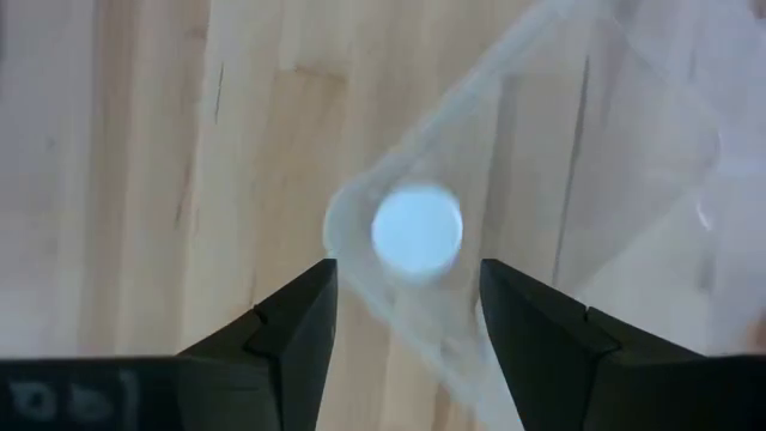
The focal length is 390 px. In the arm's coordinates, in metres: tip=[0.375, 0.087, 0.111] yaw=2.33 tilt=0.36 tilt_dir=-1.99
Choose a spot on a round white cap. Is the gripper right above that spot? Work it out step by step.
Round white cap: pixel (419, 219)
Going straight down, the gripper lands at: (424, 260)
Gap right in the image ≈ -0.003 m
Gap up in the image ≈ 0.016 m
Image right, in the arm's axes = (cos(yaw), sin(yaw)) = (cos(2.33), sin(2.33)) = (-0.688, 0.725)
Image up, in the arm's axes = (-sin(yaw), cos(yaw)) = (-0.725, -0.688)
Move = gap right * image right + gap up * image up = -0.003 * (-0.688, 0.725) + 0.016 * (-0.725, -0.688) = (-0.010, -0.013) m
Goal = tip + move = (0.375, 0.087) + (-0.010, -0.013) = (0.365, 0.074) m
Distance to move = sqrt((-0.010)^2 + (-0.013)^2) = 0.016 m
Lined up (within 0.02 m)? 0.016 < 0.02, so yes
